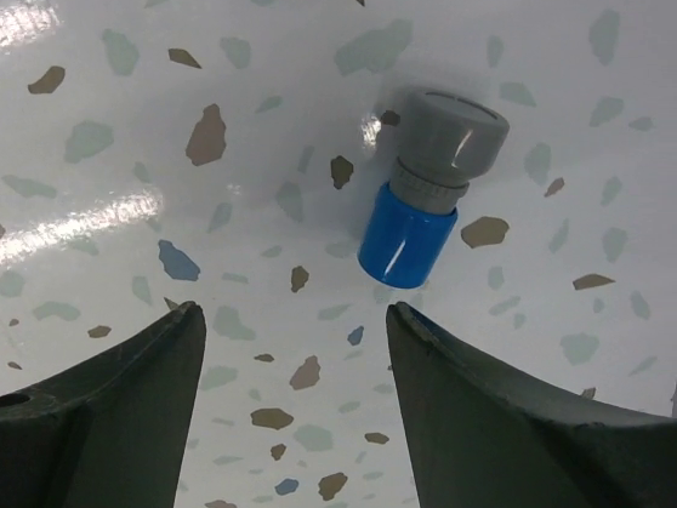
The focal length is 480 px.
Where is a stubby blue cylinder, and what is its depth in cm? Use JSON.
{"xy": [403, 243], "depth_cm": 16.6}
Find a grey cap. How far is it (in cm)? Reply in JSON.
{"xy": [449, 137], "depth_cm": 14.7}
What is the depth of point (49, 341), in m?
0.208
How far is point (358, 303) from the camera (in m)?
0.206
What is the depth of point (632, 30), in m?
0.155
